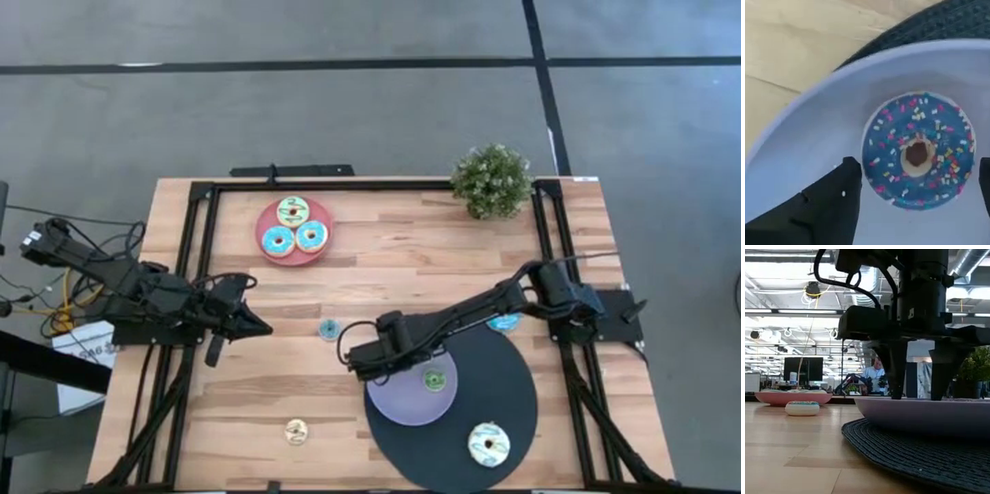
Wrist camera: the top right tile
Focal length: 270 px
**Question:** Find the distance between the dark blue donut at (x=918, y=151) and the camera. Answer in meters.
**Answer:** 0.102

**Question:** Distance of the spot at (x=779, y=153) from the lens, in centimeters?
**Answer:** 10.5

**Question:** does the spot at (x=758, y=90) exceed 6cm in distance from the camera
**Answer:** Yes.

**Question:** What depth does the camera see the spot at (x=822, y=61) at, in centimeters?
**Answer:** 11.9

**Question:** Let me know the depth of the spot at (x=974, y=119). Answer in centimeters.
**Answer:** 10.6

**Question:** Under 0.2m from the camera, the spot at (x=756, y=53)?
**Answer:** Yes.

